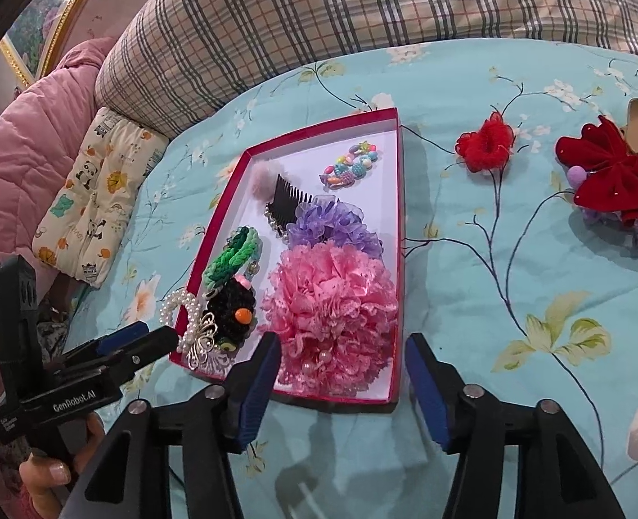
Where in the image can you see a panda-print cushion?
[92,200]

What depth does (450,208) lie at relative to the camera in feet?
0.660

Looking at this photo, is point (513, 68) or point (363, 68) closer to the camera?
point (513, 68)

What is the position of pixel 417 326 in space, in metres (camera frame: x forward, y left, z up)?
(0.166, -0.063, -0.043)

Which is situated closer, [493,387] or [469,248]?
[493,387]

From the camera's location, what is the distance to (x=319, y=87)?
1.149 feet

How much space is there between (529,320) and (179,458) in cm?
29.7

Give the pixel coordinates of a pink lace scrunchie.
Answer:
(330, 304)

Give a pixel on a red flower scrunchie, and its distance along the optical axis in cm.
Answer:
[485,147], 18.5 cm

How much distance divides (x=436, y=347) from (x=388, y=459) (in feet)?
0.242

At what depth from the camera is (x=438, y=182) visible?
222 millimetres

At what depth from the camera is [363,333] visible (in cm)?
15.3

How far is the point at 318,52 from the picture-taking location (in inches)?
14.63

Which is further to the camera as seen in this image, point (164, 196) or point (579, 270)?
point (164, 196)

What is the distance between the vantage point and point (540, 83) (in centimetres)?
18.5

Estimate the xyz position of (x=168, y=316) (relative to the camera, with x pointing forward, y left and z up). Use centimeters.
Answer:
(24.0, 15.0, -5.5)

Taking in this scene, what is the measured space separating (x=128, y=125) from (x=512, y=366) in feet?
2.820

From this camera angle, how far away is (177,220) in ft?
1.368

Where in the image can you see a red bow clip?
[618, 182]

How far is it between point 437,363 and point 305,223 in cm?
14.1

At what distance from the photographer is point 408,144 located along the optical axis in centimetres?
26.4
